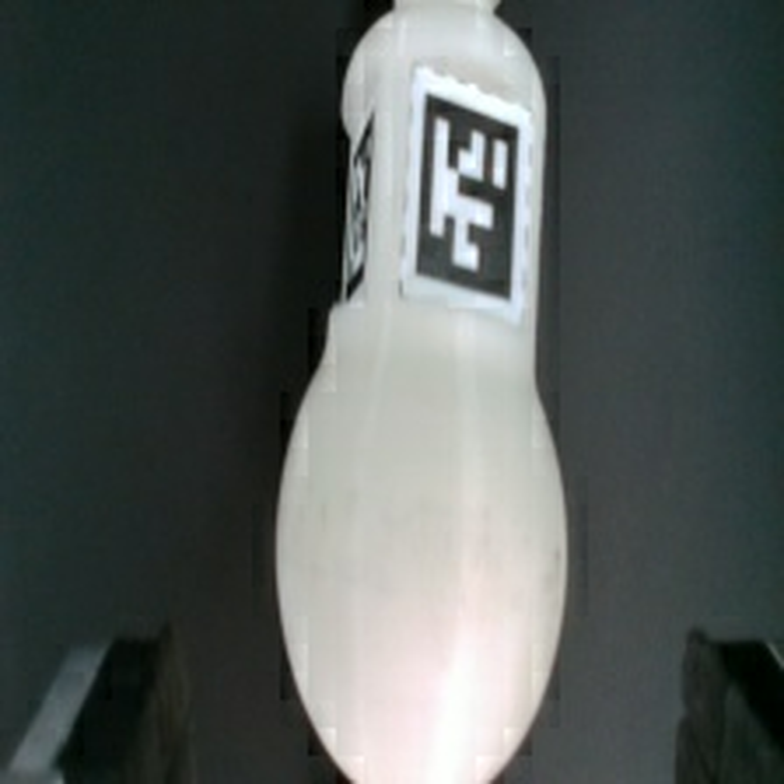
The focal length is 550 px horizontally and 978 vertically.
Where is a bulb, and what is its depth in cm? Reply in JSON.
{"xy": [421, 526], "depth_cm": 9.4}
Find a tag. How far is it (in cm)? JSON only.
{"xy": [467, 194], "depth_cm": 10.6}
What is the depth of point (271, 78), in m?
0.145
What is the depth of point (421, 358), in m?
0.099
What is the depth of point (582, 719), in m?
0.154
